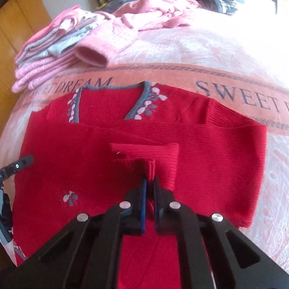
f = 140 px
Which is closer to where the photo was taken from, the red sweater @ (82, 160) or the bed @ (226, 44)? Tell me briefly.
The red sweater is closer.
Which has the larger distance to the camera, the cuff @ (149, 164) or the point at (124, 104)? Tell me briefly.
Farther: the point at (124, 104)
distance camera the point at (188, 109)
Tell me briefly.
Around 7.5 inches.
Along the viewing direction, how far away is the point at (112, 60)? Tell me briefly.
The camera is 12.2 inches from the point at (112, 60).
nearer the camera? the point at (122, 55) or the point at (224, 95)
Tell me briefly.
The point at (224, 95), by the look of it.
